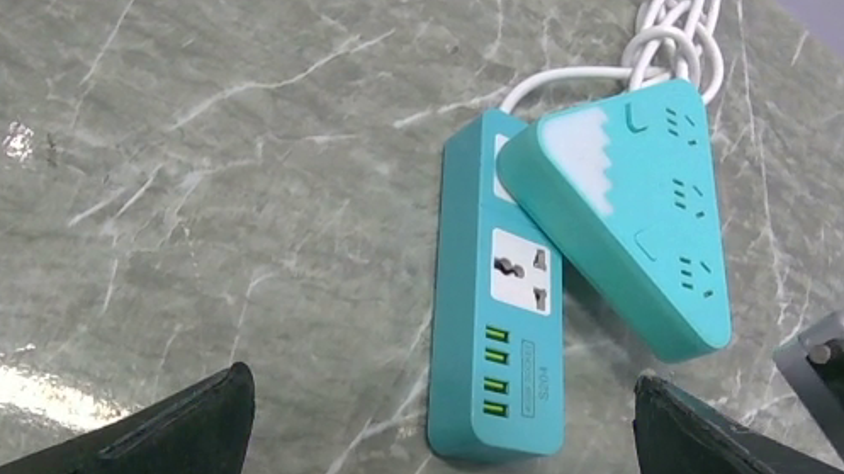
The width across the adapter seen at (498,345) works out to 5.7 centimetres.
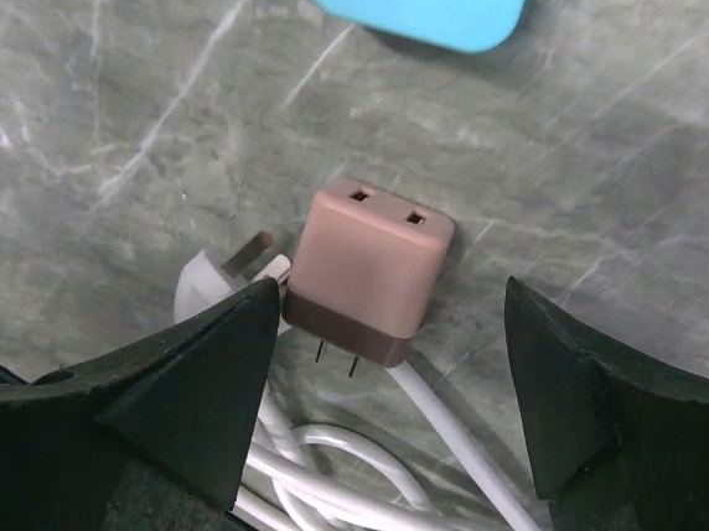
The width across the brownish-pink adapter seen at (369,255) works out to 3.9 centimetres.
